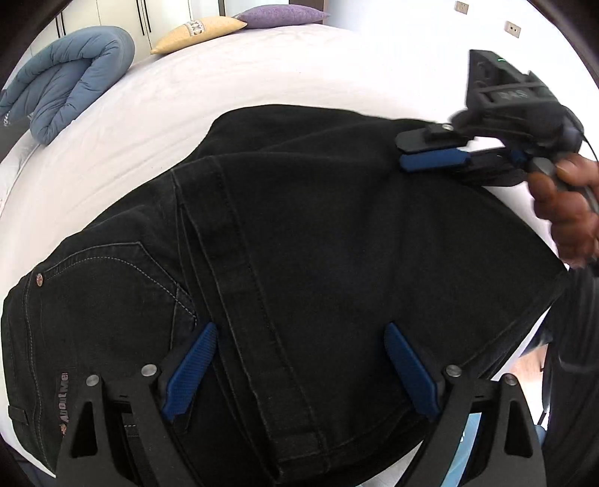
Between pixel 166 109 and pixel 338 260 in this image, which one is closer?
pixel 338 260

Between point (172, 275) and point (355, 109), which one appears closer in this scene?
point (172, 275)

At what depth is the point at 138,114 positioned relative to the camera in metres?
0.260

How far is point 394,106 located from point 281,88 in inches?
5.75

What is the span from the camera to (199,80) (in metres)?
0.293

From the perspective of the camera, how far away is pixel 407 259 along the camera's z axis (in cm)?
12.2

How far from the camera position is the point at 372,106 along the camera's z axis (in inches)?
8.64

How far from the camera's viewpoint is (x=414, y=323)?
107 millimetres

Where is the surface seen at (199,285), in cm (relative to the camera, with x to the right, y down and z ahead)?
(-5.4, 1.5, 11.6)

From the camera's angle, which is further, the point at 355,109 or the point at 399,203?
the point at 355,109

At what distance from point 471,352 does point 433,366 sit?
0.166ft

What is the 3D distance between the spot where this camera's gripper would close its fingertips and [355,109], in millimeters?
230

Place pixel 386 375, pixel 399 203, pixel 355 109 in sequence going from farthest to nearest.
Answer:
pixel 355 109 → pixel 399 203 → pixel 386 375

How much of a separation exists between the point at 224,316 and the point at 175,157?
170 mm

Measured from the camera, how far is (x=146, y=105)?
0.892 ft

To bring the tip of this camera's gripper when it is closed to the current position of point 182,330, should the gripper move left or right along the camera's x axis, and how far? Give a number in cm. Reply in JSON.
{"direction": "left", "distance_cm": 6.5}

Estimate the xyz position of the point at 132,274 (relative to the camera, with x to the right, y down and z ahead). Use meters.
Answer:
(-0.109, 0.011, 0.121)

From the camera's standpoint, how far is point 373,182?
0.446 ft

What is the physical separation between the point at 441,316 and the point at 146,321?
6.68 inches

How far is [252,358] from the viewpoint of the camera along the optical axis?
10.0 cm

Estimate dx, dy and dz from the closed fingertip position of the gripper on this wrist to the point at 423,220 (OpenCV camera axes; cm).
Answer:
(8.1, -6.0, 0.2)

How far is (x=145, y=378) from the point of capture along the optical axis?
0.060 m

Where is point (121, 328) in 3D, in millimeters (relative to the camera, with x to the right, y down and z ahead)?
(-112, 44, 108)

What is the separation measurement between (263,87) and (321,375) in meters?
0.325

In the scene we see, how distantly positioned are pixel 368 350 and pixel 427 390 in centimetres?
4.1

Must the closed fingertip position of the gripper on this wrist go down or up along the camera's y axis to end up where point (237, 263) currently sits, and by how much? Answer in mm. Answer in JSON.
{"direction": "up", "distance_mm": 32}

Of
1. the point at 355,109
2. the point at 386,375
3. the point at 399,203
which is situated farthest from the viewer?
the point at 355,109
